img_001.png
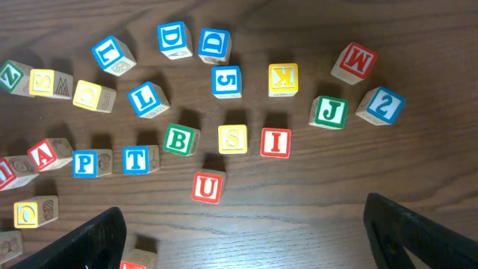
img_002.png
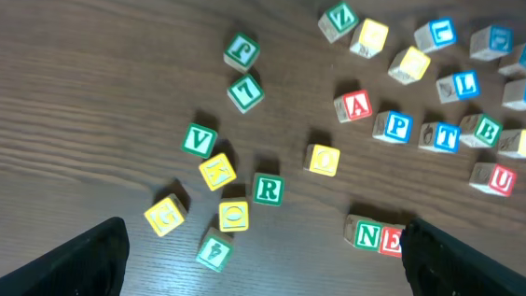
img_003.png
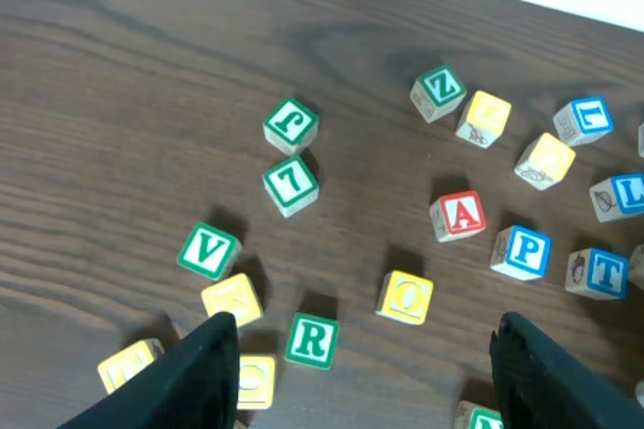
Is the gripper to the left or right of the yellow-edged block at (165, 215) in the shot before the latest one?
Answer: right
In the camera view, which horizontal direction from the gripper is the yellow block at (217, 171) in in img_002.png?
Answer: left
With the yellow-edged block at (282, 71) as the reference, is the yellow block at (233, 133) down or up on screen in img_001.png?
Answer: down
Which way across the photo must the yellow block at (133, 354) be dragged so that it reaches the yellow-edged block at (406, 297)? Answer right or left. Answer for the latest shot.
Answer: right
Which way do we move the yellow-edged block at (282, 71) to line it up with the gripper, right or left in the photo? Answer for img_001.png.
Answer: left
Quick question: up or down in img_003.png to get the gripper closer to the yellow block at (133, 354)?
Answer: down
